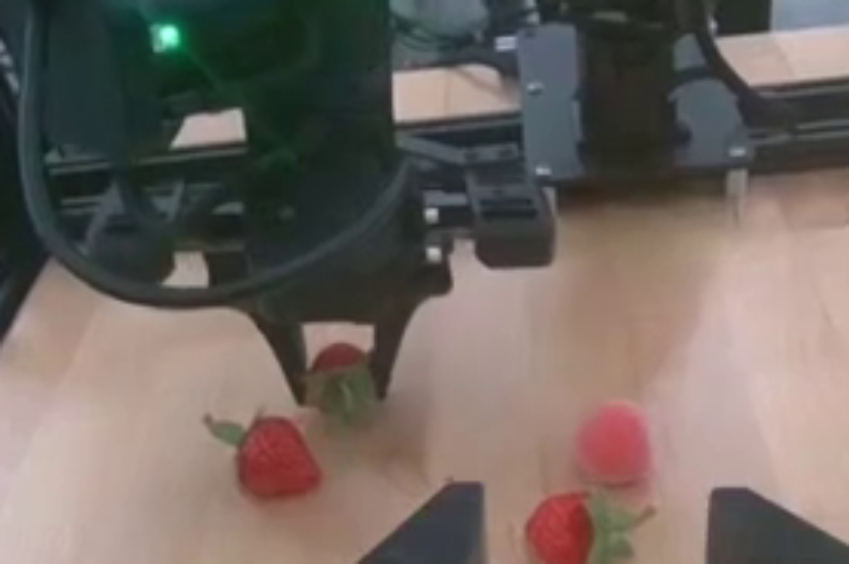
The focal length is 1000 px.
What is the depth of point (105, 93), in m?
0.289
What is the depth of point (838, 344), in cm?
45.6
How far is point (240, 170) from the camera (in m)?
0.368
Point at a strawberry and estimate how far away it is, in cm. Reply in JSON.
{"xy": [580, 528], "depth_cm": 35.9}
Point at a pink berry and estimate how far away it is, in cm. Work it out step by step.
Position in the image: (614, 442)
Endpoints: (614, 403), (614, 485)
Apparent size = 485 - 403 = 82 px
True size ~ 3.3 cm
Depth = focal length * true size / apparent size = 1000 * 3.3 / 82 = 40.2 cm
